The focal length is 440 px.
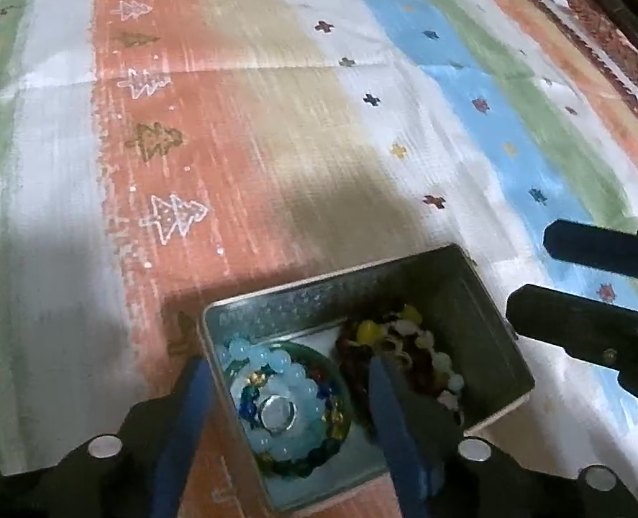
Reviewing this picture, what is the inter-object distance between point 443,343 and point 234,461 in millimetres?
135

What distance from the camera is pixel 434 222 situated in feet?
1.049

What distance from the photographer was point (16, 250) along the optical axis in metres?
0.217

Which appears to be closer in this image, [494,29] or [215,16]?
[215,16]

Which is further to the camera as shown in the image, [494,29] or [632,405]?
[494,29]

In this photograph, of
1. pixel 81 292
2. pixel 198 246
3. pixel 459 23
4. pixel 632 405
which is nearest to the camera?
pixel 81 292

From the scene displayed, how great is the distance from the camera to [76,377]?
195 millimetres

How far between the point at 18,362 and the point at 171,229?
0.120 metres

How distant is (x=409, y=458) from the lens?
79 mm

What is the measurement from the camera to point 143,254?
9.54 inches

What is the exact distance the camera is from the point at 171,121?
11.85 inches

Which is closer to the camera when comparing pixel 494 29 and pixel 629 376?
pixel 629 376

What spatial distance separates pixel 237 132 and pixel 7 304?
0.199m

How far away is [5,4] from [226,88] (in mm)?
290

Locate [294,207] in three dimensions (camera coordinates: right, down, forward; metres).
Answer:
(-0.016, -0.034, 0.293)

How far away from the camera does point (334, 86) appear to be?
1.217ft

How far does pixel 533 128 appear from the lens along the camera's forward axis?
445 mm

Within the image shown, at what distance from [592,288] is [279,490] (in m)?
0.304

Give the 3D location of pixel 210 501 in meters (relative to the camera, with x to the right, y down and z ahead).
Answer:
(-0.051, 0.118, 0.187)

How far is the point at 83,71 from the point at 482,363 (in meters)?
0.360

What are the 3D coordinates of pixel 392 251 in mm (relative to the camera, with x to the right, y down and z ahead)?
(49, -5, 295)

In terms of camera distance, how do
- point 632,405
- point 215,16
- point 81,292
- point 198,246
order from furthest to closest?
point 215,16
point 632,405
point 198,246
point 81,292

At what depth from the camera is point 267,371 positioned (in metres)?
0.228
